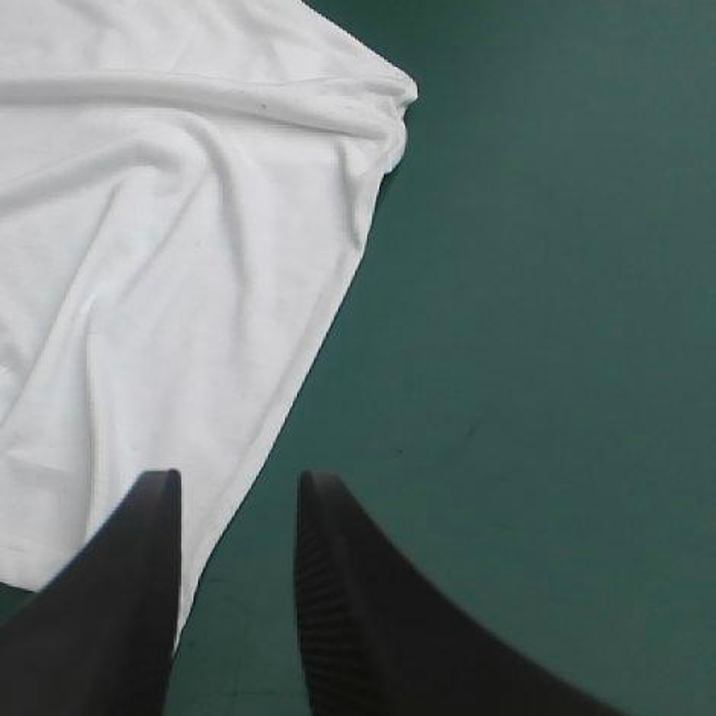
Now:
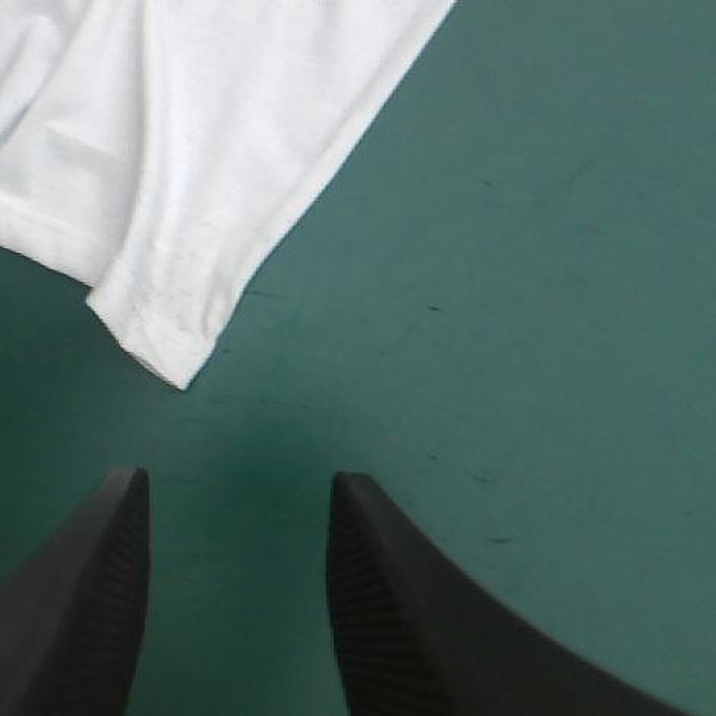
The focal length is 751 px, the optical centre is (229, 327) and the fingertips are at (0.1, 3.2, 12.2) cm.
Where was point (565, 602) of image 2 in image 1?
out of view
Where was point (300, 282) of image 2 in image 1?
[251, 564]
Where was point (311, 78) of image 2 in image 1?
[233, 385]
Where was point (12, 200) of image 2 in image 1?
out of view
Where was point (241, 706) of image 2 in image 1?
out of view
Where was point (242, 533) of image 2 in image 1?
out of view
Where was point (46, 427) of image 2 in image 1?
out of view
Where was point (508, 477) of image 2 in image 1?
out of view
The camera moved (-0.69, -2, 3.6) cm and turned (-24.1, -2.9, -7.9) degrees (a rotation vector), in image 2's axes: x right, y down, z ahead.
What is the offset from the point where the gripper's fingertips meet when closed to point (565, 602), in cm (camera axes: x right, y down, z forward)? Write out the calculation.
Same point in image 1: out of view, so can't triangulate
Estimated depth ≈ 27.9 cm
Right of the camera ≈ 12.3 cm
Down from the camera ≈ 10.1 cm
From the fingertips = (right, down, depth) − fingertips = (12.3, 10.1, 27.9) − (0.1, 3.2, 12.2) = (12.2, 6.9, 15.7) cm
Between the fingers? no
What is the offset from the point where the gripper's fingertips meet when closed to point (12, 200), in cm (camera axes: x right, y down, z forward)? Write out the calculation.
Same point in image 1: out of view, so can't triangulate
Estimated depth ≈ 31.8 cm
Right of the camera = (x − centre x) × depth / focal length = (12 − 229) × 31.8 / 751 = -9.2 cm
Down from the camera = (y − centre y) × depth / focal length = (200 − 327) × 31.8 / 751 = -5.4 cm
From the fingertips = (right, down, depth) − fingertips = (-9.2, -5.4, 31.8) − (0.1, 3.2, 12.2) = (-9.3, -8.6, 19.6) cm
Between the fingers? no
